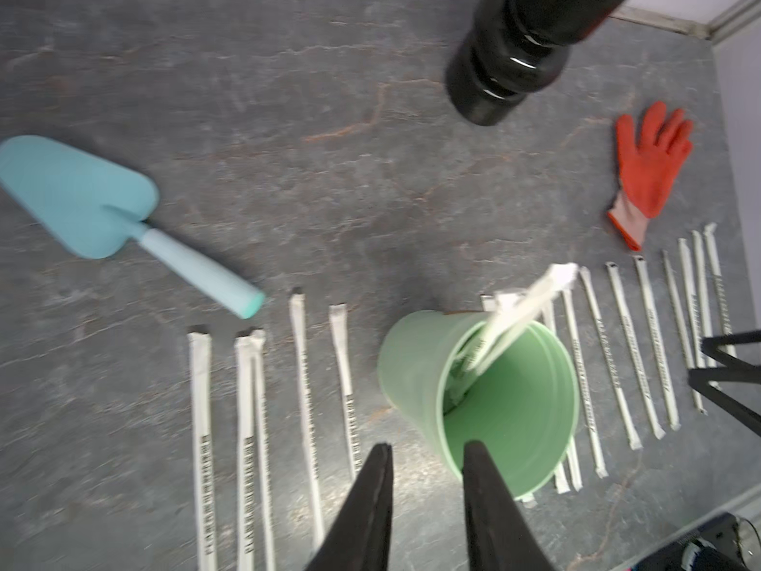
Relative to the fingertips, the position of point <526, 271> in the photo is higher.
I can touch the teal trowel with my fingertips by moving 0.263 m left, 0.022 m up and 0.194 m forward.
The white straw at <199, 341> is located 0.266 m from the end effector's fingertips.
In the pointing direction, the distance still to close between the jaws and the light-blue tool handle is 0.174 m.
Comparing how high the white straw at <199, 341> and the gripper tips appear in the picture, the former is higher.
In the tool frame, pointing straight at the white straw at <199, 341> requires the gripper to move down.
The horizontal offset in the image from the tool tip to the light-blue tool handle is 0.175 m left.
